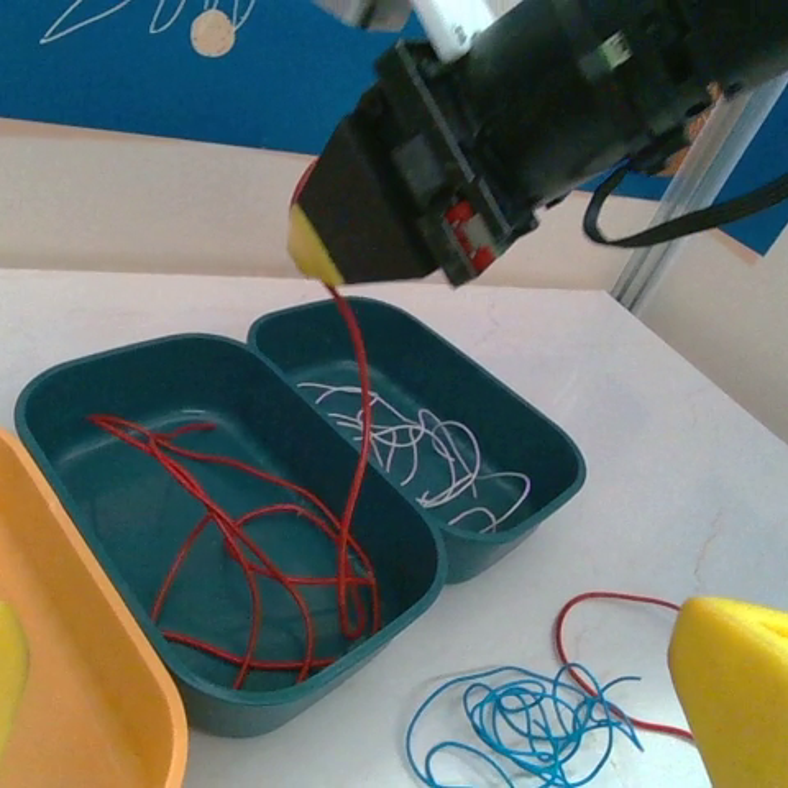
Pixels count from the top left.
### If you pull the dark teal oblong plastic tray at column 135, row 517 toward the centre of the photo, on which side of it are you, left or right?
right

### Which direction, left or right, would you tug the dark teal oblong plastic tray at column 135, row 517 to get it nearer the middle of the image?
right

